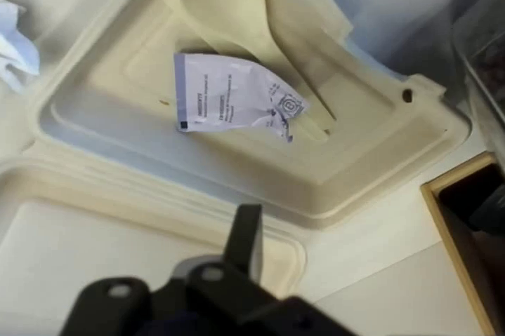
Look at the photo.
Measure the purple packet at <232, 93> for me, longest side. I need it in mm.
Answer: 73 mm
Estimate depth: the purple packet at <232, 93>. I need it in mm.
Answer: 275 mm
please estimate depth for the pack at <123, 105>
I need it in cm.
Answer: 27.8 cm
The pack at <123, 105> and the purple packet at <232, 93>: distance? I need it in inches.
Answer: 2.3 in
